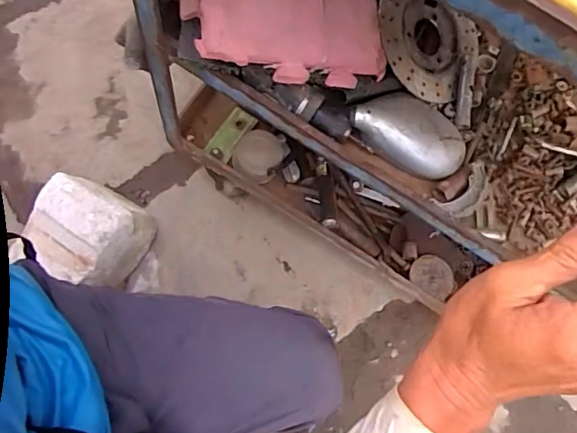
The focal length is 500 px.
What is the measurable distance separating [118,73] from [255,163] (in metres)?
0.405

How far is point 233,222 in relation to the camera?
3.211ft

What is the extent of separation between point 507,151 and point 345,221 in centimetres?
31.4

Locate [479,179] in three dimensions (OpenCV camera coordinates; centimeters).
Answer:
(23.4, -4.5, 61.0)

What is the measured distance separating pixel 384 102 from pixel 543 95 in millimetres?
248

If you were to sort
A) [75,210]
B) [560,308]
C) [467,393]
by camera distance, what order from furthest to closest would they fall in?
[75,210], [467,393], [560,308]

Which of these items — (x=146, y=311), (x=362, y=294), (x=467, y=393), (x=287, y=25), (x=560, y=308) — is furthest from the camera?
(x=362, y=294)

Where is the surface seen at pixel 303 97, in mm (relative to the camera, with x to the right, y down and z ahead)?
(18, -141, 592)

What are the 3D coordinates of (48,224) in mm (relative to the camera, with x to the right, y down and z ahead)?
(-401, 13, 832)

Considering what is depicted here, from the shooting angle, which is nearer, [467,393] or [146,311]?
[467,393]

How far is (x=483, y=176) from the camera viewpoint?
61.0 cm

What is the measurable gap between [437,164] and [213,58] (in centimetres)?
29.6

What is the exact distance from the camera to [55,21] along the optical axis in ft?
3.460

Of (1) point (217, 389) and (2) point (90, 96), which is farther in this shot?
(2) point (90, 96)

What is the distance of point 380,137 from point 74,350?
0.424m

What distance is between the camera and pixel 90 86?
1029 mm

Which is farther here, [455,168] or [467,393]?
[455,168]

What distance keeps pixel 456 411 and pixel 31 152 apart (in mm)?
932

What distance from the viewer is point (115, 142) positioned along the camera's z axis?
100.3 cm

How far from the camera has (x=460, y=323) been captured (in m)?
0.292

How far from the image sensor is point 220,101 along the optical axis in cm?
93.2

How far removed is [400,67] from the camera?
61.5 cm

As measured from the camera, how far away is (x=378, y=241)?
0.897 metres
